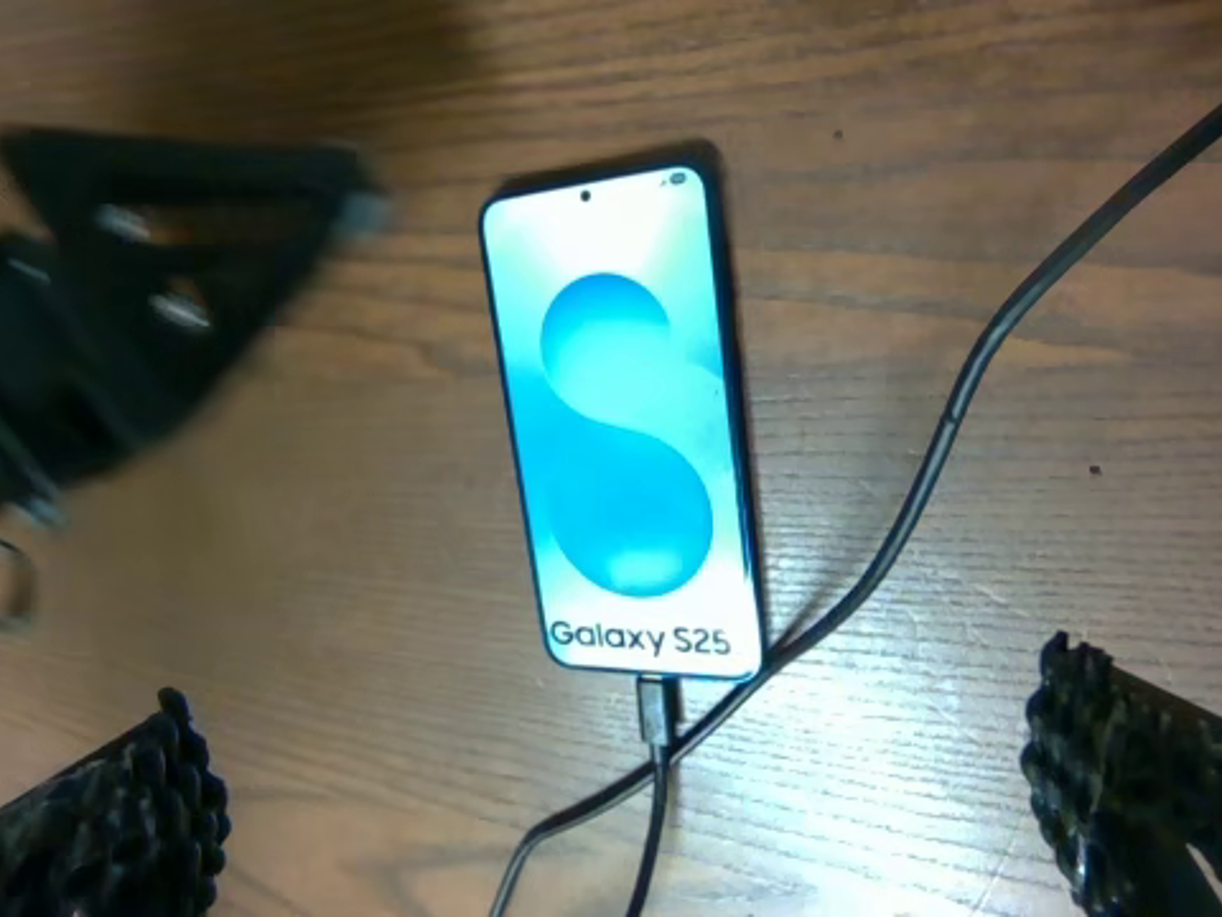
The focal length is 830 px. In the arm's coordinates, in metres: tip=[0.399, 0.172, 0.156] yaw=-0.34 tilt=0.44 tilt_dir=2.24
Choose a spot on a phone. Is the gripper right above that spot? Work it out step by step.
Phone: at (604, 233)
Going straight down, the gripper lands at: (803, 471)
Offset right in the picture ≈ -0.059 m
Offset up in the picture ≈ 0.068 m
Picture right, in the arm's axes = (cos(yaw), sin(yaw)) = (cos(-0.34), sin(-0.34)) = (0.943, -0.333)
Picture up, in the arm's axes = (-sin(yaw), cos(yaw)) = (0.333, 0.943)
Move = offset right * picture right + offset up * picture up = -0.059 * (0.943, -0.333) + 0.068 * (0.333, 0.943) = (-0.033, 0.084) m
New position = tip + move = (0.399, 0.172) + (-0.033, 0.084) = (0.366, 0.256) m
Length of the move = sqrt((-0.033)^2 + 0.084^2) = 0.090 m
Lined up (within 0.02 m)? 0.090 >= 0.02, so no
